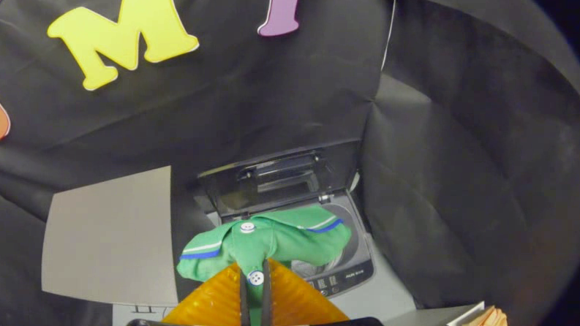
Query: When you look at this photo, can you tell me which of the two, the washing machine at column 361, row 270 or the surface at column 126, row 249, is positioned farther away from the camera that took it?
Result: the washing machine at column 361, row 270
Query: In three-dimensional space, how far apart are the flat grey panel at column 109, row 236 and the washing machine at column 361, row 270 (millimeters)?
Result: 591 millimetres
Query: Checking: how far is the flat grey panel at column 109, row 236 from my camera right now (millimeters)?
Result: 324 millimetres
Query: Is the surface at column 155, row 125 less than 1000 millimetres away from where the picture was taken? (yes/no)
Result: yes
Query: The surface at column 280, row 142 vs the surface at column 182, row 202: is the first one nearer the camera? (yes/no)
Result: no
